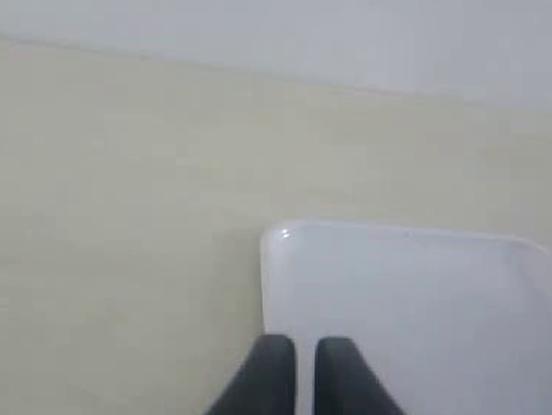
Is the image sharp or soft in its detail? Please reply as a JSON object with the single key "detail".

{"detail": "soft"}

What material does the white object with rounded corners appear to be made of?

It appears to be made of smooth, slightly shiny plastic.

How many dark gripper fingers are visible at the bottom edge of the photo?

There are two dark gripper fingers visible.

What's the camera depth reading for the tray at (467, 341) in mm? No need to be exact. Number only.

398

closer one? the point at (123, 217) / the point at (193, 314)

point at (193, 314)

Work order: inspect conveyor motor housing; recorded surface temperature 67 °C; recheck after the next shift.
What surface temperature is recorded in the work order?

67 °C

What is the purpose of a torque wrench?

A torque wrench is used to tighten a fastener to a specified torque.

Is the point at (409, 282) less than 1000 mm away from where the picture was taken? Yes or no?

yes

